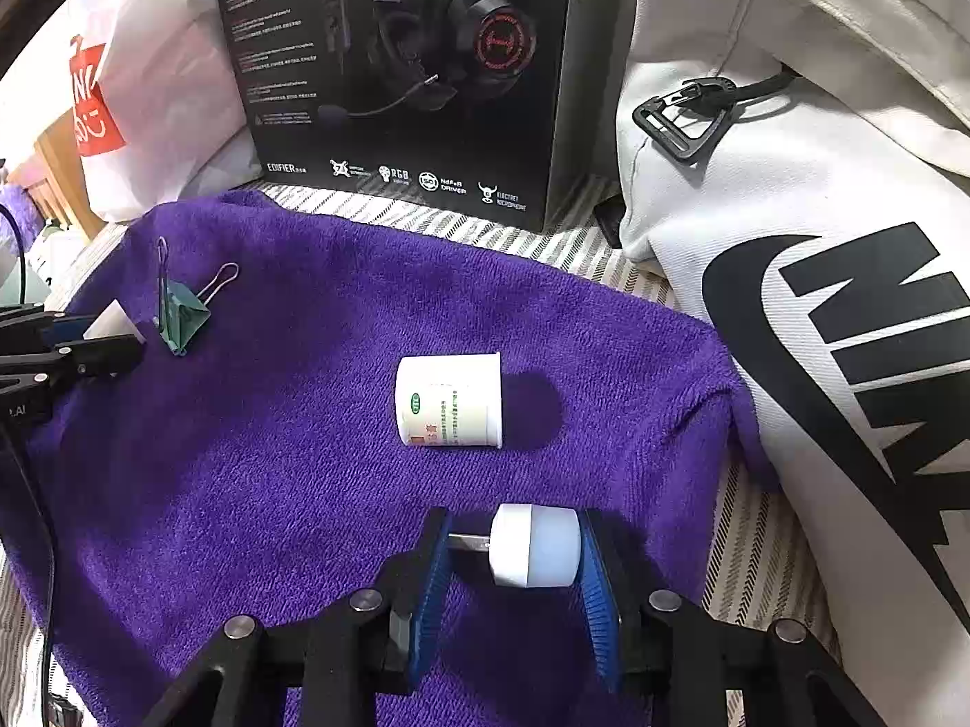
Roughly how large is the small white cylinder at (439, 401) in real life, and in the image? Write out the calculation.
Physical size ≈ 3.1 cm
Edges: (395, 403), (501, 400)
Size in the image = sqrt((501 - 395)^2 + (403 - 400)^2) = 106 px
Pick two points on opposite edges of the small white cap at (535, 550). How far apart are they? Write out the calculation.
Physical size ≈ 2.2 cm
Edges: (535, 505), (535, 587)
Size in the image = 587 - 505 = 82 px
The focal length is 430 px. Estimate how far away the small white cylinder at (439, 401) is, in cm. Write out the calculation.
Depth = focal length * physical size / size in the image = 430 * 3.1 / 106 = 12.6 cm
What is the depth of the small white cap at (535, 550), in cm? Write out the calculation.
Depth = focal length * physical size / size in the image = 430 * 2.2 / 82 = 11.5 cm
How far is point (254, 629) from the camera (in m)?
0.06
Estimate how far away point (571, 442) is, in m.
0.14
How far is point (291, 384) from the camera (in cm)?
15.1
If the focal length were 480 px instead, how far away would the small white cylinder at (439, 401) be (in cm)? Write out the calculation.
Depth = focal length * physical size / size in the image = 480 * 3.1 / 106 = 14.0 cm
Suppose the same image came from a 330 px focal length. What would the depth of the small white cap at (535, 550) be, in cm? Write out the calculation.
Depth = focal length * physical size / size in the image = 330 * 2.2 / 82 = 8.9 cm
